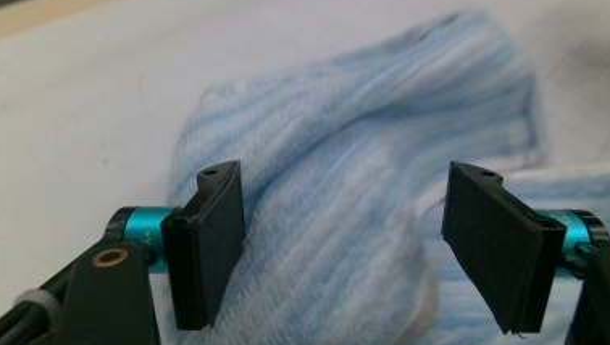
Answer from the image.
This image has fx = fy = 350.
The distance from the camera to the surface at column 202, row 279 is 7 cm.
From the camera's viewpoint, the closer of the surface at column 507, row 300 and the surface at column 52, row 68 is the surface at column 507, row 300.
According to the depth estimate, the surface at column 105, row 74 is 21 cm from the camera.
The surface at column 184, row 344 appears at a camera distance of 11 cm.
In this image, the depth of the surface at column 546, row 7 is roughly 29 cm.
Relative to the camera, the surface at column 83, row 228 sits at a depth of 15 cm.
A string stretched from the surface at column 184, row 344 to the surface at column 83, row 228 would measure 8 cm.
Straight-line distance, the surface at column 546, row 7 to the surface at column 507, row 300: 31 cm.
